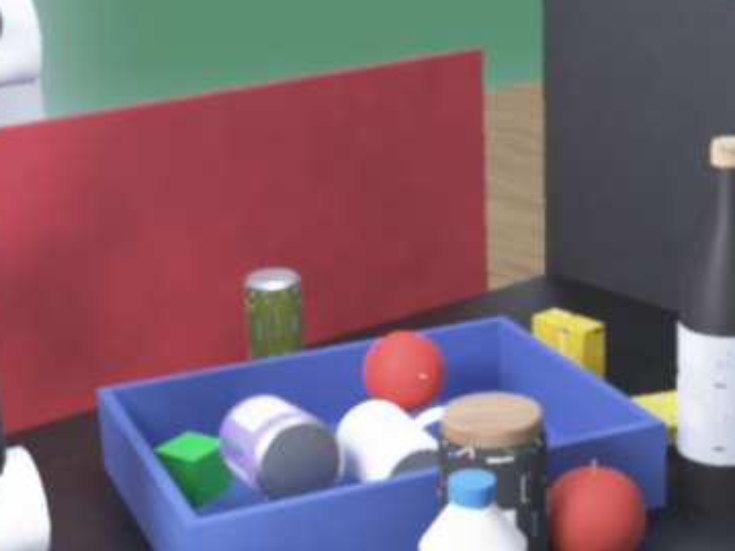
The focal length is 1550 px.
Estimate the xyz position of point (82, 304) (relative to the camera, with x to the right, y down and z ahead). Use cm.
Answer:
(-30.2, 3.1, 167.4)

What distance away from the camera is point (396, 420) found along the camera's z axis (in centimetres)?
129.3

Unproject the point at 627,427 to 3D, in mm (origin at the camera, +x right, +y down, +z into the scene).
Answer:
(211, 123, 1247)

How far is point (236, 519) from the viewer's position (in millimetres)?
1130

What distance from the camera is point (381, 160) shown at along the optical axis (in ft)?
6.16

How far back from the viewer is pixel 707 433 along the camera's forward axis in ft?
4.09

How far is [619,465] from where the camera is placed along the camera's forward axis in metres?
1.25

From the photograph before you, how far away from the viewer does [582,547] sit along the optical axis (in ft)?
3.78

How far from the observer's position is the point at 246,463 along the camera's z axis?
1232 millimetres

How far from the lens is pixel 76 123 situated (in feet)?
5.33

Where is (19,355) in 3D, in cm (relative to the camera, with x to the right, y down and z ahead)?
(-36.2, 8.3, 164.2)

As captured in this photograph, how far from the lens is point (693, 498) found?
127.4cm
